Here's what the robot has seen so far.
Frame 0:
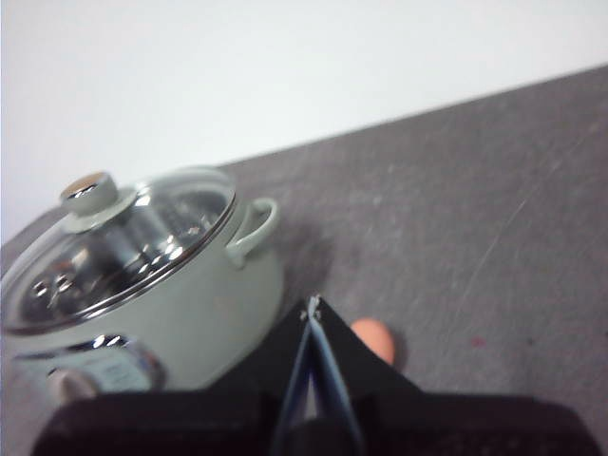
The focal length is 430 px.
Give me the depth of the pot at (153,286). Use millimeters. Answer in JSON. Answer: {"result_mm": 310}
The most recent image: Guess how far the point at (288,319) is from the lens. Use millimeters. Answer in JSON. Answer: {"result_mm": 112}
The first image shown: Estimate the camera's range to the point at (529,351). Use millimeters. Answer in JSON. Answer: {"result_mm": 318}
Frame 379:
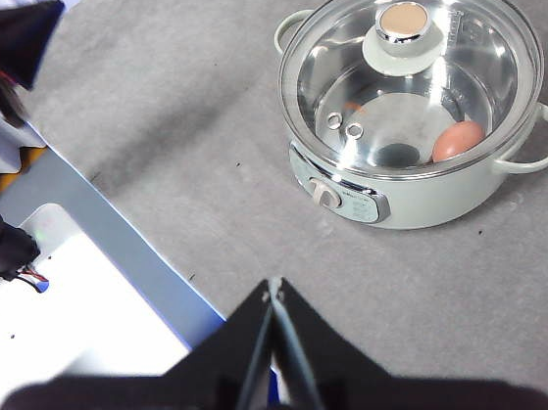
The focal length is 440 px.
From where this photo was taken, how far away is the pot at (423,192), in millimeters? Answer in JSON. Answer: {"result_mm": 391}
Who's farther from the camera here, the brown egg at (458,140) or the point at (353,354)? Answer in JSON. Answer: {"result": "brown egg at (458,140)"}
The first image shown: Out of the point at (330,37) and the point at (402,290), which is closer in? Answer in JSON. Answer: {"result": "point at (402,290)"}
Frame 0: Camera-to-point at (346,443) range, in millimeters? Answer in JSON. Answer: {"result_mm": 76}
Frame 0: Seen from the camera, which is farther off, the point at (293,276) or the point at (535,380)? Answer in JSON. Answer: {"result": "point at (293,276)"}
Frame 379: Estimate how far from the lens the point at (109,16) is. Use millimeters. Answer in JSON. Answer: {"result_mm": 767}
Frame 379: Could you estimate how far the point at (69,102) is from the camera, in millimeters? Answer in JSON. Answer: {"result_mm": 699}
